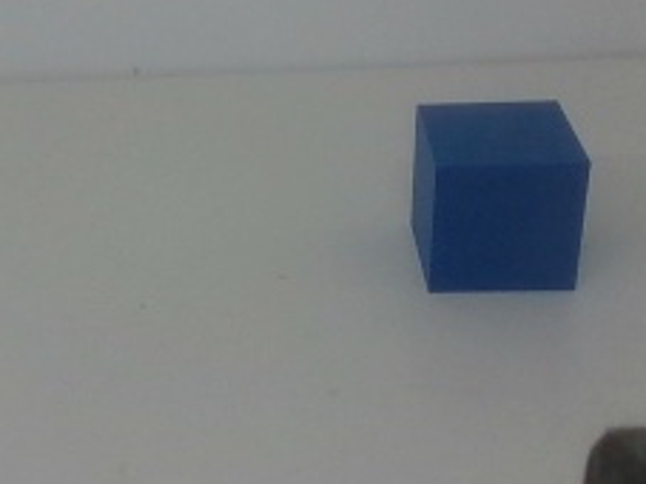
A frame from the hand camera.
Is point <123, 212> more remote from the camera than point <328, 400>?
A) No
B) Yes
B
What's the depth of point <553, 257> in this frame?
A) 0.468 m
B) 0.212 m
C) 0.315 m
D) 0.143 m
A
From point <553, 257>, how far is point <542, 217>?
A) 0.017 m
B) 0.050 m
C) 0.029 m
A
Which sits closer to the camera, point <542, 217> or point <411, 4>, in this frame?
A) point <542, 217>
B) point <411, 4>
A
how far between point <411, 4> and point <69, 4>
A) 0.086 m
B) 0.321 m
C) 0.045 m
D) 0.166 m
D
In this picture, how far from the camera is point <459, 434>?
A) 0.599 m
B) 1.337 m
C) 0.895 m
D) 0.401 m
D
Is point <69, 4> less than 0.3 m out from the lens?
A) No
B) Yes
A
